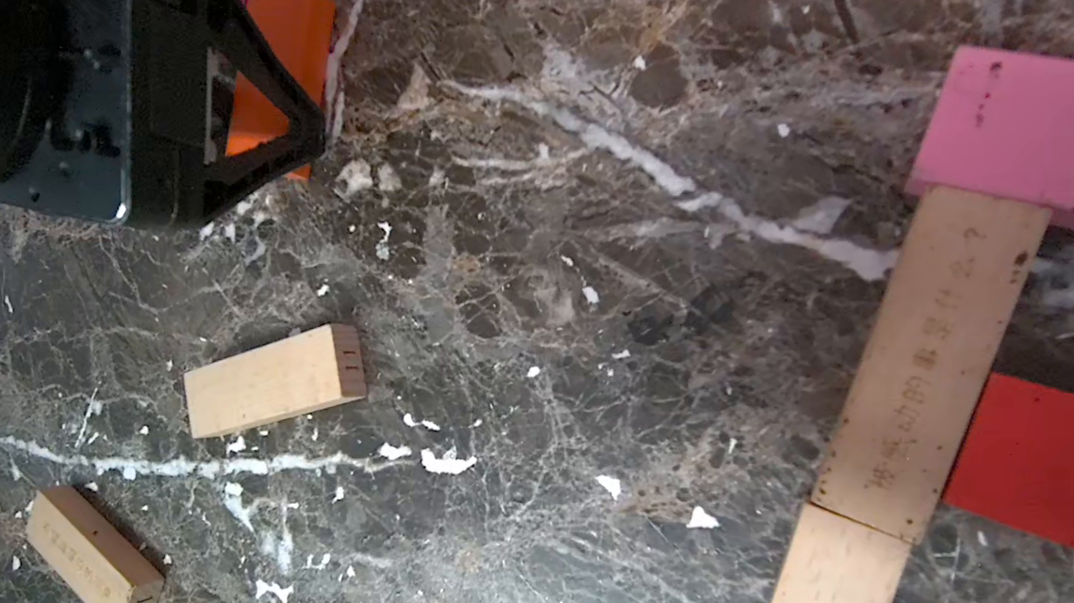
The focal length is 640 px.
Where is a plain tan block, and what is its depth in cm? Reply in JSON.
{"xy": [295, 376], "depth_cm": 22.6}
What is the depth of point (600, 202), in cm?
19.4
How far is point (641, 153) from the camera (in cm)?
18.8
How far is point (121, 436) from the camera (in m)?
0.288
